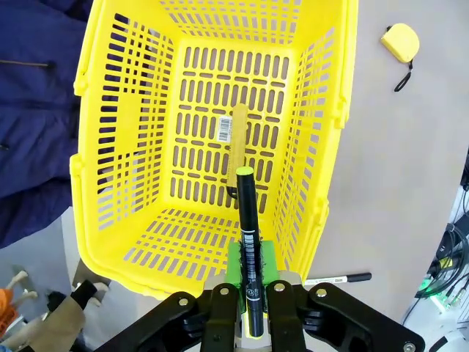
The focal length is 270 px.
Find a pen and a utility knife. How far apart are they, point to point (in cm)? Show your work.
Pen: at (248, 227), depth ~ 13.0 cm
Utility knife: at (237, 143), depth ~ 39.0 cm
Offset in the image plane ~ 7.6 cm
Depth offset = 39.0 - 13.0 = 26.0 cm
Total distance = sqrt(offset in the image plane**2 + depth offset**2) = sqrt(7.6**2 + 26.0**2) = 27.1 cm
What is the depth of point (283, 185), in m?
0.369
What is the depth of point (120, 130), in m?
0.301
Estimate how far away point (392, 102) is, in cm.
36.1
